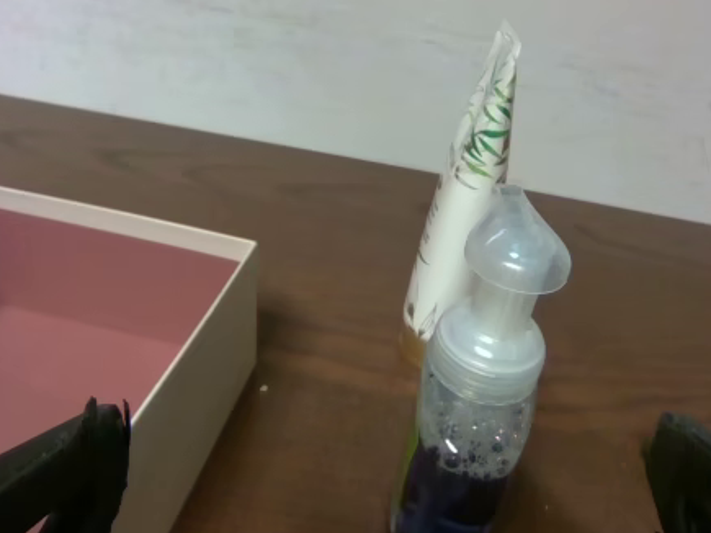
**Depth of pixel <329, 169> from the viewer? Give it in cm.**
57.1

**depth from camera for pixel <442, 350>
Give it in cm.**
18.2

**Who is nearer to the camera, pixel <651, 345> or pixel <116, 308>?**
pixel <116, 308>

